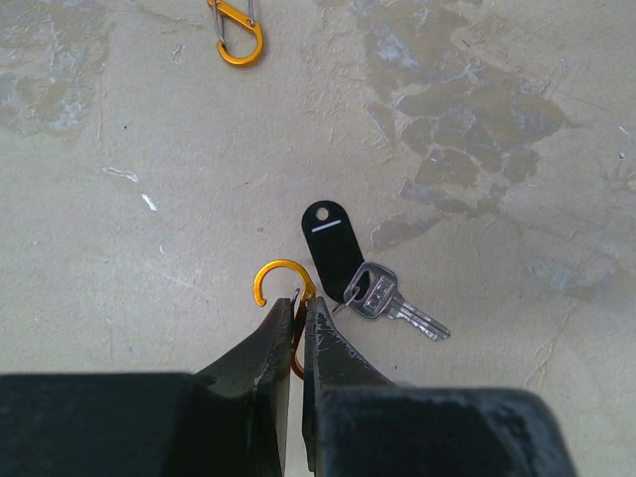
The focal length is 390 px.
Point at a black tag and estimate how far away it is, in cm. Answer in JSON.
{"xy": [328, 229], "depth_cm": 18.0}
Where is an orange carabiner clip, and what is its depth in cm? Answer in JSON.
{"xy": [237, 62], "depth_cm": 18.2}
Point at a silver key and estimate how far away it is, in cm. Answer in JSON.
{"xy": [383, 298], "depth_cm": 17.8}
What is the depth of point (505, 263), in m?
0.18
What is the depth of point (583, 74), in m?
0.19
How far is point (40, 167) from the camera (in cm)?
17.9
